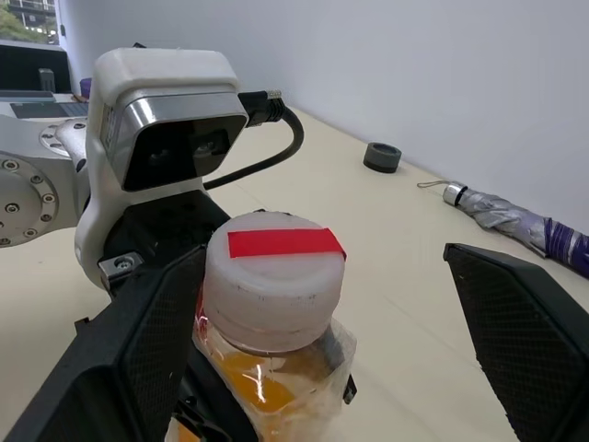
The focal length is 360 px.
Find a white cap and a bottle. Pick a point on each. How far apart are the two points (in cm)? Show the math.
White cap: at (271, 304), depth ~ 9.6 cm
Bottle: at (269, 333), depth ~ 10.2 cm
Gap across the image ~ 1.0 cm
Depth gap = 10.2 - 9.6 = 0.6 cm
Distance = sqrt(gap across the image**2 + depth gap**2) = sqrt(1.0**2 + 0.6**2) = 1.2 cm
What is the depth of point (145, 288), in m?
0.071
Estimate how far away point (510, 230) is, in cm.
52.7
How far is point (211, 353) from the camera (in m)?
0.115
